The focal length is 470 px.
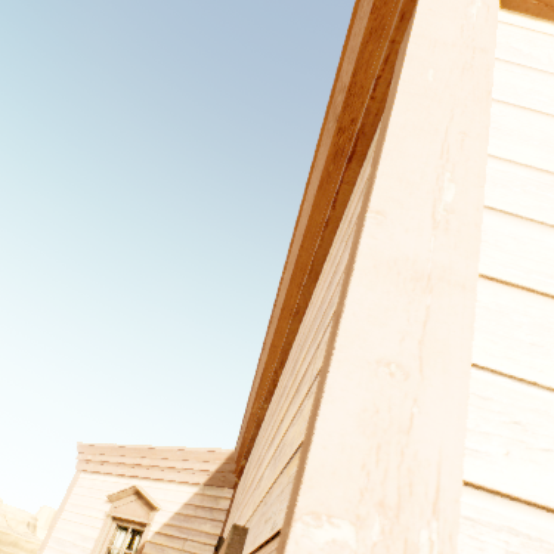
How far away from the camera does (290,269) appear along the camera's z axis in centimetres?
287

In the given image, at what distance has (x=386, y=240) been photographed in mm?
744

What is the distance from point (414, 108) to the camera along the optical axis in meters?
0.95

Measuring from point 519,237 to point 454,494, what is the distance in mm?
473

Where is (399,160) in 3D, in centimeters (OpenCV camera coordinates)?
(21, -19, 86)

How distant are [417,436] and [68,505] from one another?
32.1 ft

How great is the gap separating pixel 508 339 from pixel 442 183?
0.29 meters

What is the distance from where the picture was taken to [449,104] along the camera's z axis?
973 mm

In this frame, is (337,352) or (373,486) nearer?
(373,486)

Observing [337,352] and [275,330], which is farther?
[275,330]

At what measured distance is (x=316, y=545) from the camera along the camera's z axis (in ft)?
1.55

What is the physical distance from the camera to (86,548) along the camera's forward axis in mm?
7303

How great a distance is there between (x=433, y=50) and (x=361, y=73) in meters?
0.65

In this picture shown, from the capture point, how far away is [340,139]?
74.9 inches

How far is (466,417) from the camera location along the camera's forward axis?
0.59m

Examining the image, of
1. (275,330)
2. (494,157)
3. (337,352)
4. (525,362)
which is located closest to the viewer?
(337,352)

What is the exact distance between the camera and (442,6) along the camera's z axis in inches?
46.9

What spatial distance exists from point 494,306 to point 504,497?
28 centimetres

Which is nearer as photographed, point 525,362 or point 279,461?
point 525,362

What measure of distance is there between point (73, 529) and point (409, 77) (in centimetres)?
929

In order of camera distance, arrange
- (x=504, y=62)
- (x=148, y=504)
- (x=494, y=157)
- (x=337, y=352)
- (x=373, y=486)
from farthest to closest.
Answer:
(x=148, y=504), (x=504, y=62), (x=494, y=157), (x=337, y=352), (x=373, y=486)

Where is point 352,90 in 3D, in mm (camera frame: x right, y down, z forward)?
(274, -680, 1884)

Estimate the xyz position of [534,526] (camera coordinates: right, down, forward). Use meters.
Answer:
(0.30, 0.30, 0.55)
